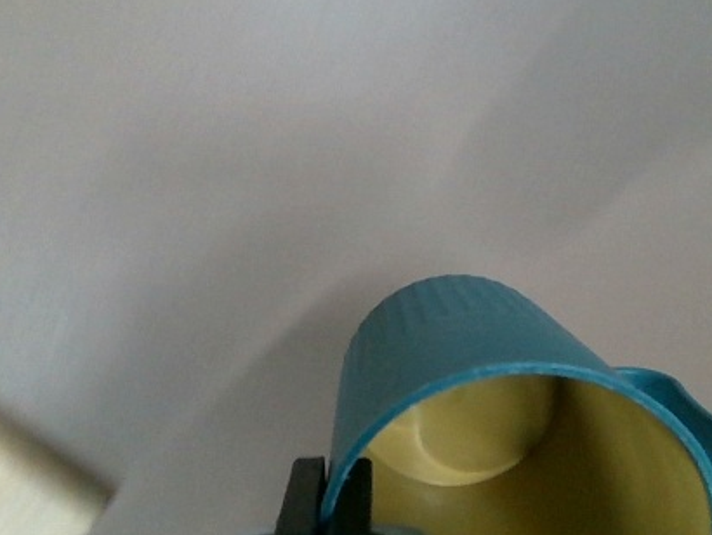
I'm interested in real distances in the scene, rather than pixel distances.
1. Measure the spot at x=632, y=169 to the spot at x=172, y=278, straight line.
Just about 239 mm.
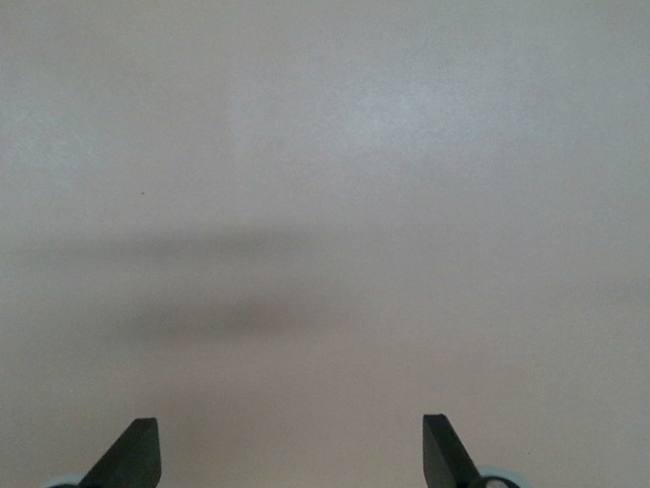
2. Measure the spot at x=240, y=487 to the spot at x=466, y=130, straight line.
Just about 552 mm.
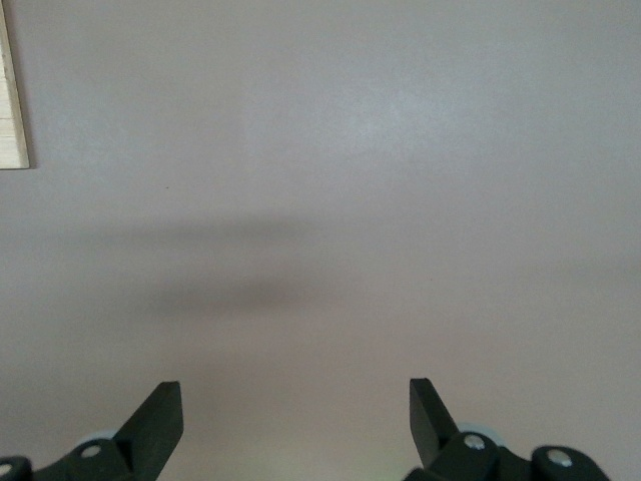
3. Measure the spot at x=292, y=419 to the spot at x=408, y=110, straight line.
Just about 490 mm.
